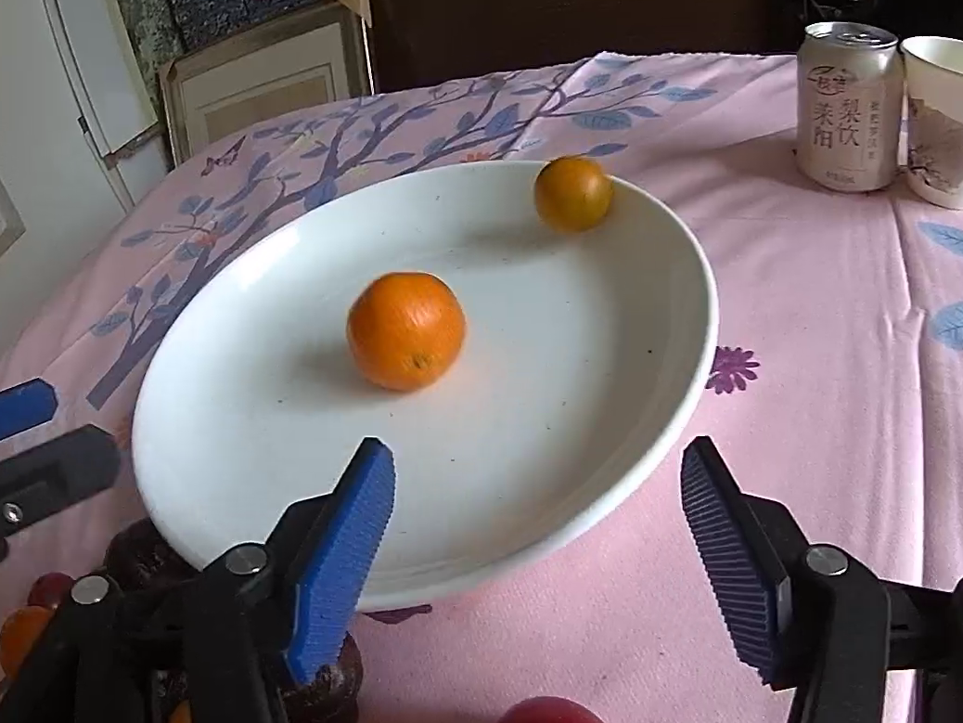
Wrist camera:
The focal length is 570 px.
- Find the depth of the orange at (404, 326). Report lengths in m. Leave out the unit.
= 0.215
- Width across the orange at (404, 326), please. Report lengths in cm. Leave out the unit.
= 4.9
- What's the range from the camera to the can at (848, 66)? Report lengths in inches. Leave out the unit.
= 9.8
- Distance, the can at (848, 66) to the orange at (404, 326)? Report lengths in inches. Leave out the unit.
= 10.0
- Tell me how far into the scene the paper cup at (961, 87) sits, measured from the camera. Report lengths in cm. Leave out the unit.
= 21.1
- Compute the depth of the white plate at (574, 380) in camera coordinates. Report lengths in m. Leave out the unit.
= 0.221
